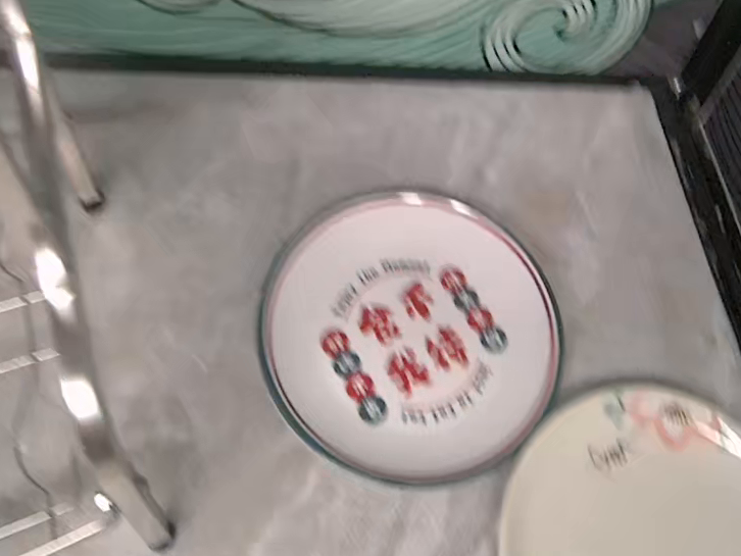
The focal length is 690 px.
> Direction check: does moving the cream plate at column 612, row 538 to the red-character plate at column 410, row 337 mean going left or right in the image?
Left
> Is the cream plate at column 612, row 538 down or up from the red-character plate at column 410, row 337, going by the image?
Down
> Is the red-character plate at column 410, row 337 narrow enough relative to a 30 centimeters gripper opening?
Yes
